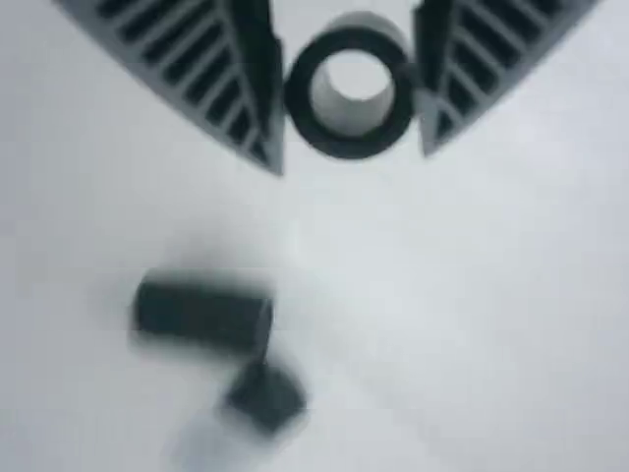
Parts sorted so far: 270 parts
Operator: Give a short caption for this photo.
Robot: Gripper holding a ring-shaped part above a pale surface
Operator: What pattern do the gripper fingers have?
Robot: They have a row of slanted ribs with dark gaps between them.
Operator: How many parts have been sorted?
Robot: 270 parts
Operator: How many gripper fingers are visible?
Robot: Two
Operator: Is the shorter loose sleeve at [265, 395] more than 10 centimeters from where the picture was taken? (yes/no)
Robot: Yes.
